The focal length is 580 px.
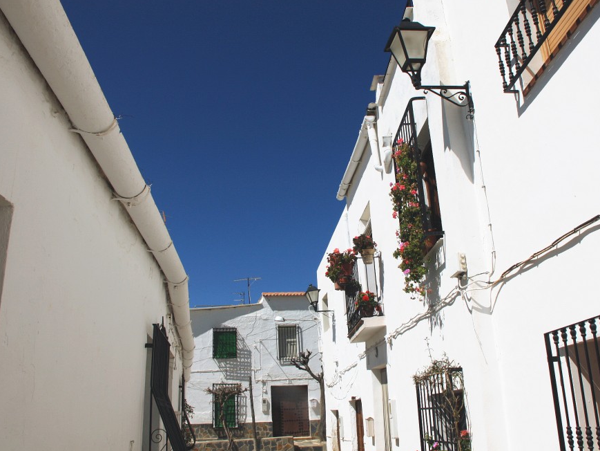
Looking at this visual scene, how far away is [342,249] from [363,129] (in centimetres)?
365

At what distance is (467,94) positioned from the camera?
18.2ft

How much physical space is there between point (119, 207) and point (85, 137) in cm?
133

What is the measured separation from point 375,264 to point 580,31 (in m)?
6.11

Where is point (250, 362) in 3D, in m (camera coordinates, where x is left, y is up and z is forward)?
(2.12, -5.88, 25.11)

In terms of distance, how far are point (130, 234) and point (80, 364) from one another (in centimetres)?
193

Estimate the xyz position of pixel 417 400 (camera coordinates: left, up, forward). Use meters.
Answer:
(-1.35, -2.01, 6.65)

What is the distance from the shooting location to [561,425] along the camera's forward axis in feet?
13.0

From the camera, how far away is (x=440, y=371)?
5908 mm

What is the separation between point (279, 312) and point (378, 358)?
56.1 ft

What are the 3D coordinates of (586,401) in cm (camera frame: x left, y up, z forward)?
(-193, -118, 387)

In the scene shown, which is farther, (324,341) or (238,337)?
(238,337)

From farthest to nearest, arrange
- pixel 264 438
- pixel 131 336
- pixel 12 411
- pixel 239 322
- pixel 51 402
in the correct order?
1. pixel 239 322
2. pixel 264 438
3. pixel 131 336
4. pixel 51 402
5. pixel 12 411

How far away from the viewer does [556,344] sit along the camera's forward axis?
394cm

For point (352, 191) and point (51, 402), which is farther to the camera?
point (352, 191)

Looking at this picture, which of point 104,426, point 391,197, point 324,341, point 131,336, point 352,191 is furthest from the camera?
point 324,341

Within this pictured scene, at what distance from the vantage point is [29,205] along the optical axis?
3242 mm

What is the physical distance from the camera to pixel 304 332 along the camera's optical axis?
85.2ft

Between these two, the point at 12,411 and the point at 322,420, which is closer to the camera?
the point at 12,411

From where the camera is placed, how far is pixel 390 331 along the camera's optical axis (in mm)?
8425

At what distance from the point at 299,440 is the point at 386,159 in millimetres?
17936

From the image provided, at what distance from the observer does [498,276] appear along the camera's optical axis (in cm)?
501

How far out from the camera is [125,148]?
4.53 meters
